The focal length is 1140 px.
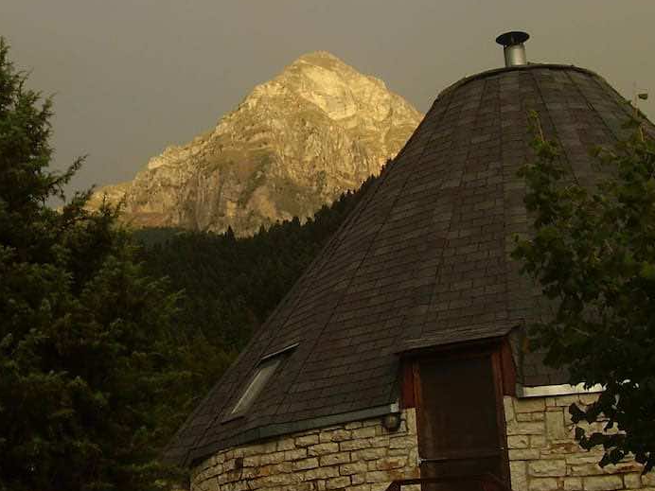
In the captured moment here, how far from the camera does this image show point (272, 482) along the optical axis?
14.7 m

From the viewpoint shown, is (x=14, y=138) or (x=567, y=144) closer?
(x=14, y=138)

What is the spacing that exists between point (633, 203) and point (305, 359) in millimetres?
6297

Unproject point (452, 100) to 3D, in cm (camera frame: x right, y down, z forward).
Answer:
(222, -258, 2052)

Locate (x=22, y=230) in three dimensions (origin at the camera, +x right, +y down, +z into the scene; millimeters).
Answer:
(-3210, -152, 11837)

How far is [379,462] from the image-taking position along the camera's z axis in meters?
13.9

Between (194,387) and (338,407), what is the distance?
2242 cm

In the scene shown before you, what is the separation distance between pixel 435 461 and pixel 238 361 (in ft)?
21.3

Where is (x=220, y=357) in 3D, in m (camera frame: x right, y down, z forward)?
(-3.47, 3.60, 37.04)

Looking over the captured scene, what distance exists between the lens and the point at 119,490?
463 inches

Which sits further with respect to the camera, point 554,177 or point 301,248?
point 301,248

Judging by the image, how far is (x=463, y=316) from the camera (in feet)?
47.6

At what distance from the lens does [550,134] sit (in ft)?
59.2

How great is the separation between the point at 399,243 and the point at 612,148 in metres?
3.47

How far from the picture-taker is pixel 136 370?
39.2ft

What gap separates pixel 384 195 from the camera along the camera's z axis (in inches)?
748

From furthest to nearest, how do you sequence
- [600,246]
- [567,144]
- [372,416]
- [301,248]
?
[301,248]
[567,144]
[372,416]
[600,246]

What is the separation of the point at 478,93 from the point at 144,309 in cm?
981

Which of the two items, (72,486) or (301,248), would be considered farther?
(301,248)

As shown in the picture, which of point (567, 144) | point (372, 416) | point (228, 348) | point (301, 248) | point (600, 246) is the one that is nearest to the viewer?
point (600, 246)

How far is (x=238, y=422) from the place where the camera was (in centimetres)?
1579

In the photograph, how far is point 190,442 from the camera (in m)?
18.0

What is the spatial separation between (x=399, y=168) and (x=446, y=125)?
109 cm
